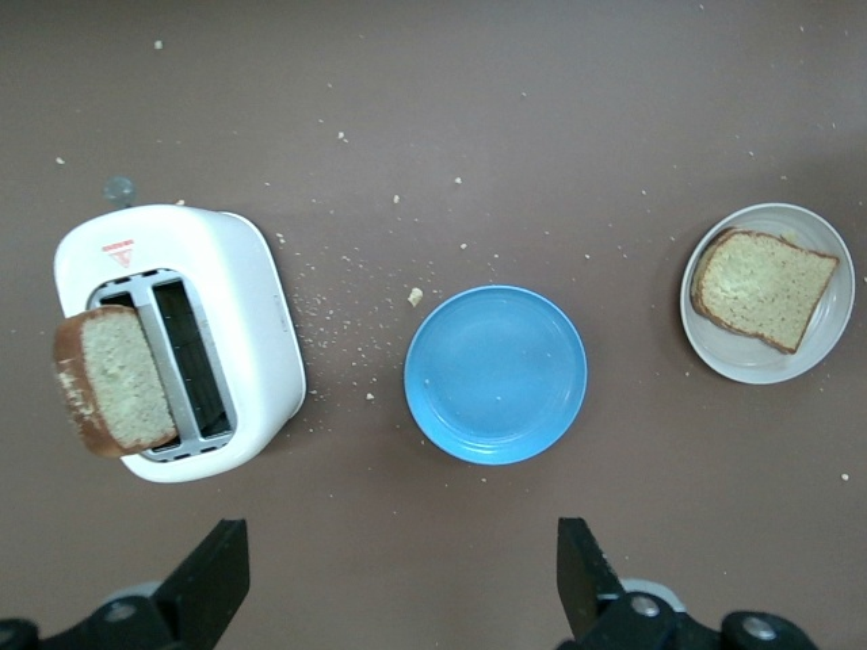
<question>fingertips—the toast slice at (103, 359) distance, in millimeters? Roughly is fine.</question>
<answer>288 mm</answer>
<question>Is the blue plate at (495, 373) sitting left or right of the fingertips?</question>
<answer>right</answer>
<question>Gripper needs to face the toaster at (194, 270). What's the shift across and up/down, in millimeters? Roughly is fine.</question>
<answer>left: 176 mm, up: 88 mm</answer>
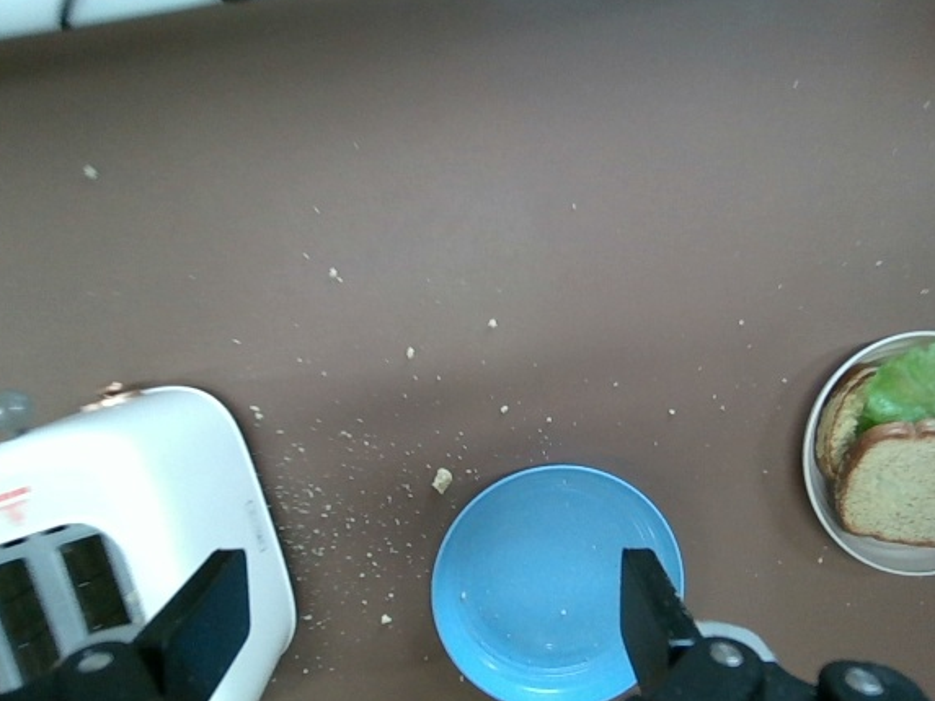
<question>fingertips—the blue plate at (527, 564) distance, in millimeters? Roughly is fine.</question>
<answer>368 mm</answer>
<question>Is the toast slice at (916, 480) sitting left or right of the fingertips?</question>
<answer>right</answer>
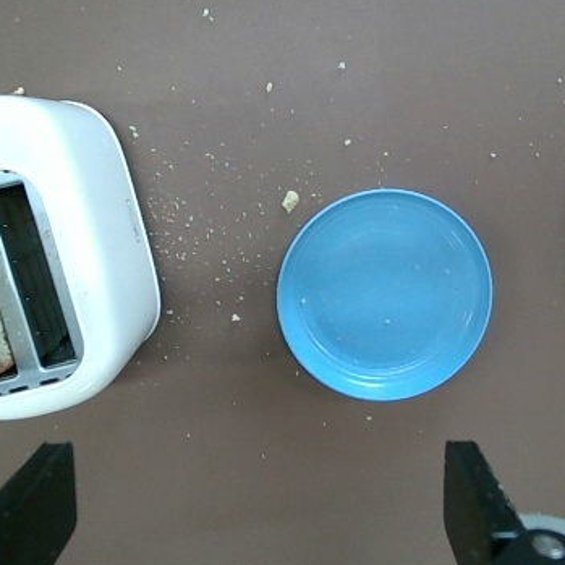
<question>fingertips—the toaster at (28, 165) distance, in millimeters? Roughly is fine.</question>
<answer>314 mm</answer>
<question>Is the blue plate at (384, 282) sitting left or right of the fingertips?</question>
<answer>right</answer>
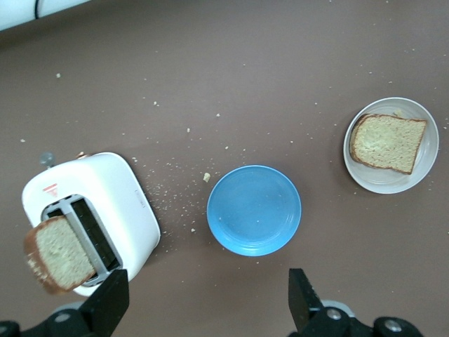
<question>fingertips—the toaster at (94, 189) distance, in millimeters? Roughly is fine.</question>
<answer>321 mm</answer>
<question>Is the blue plate at (255, 208) sitting left or right of the fingertips?</question>
<answer>right</answer>
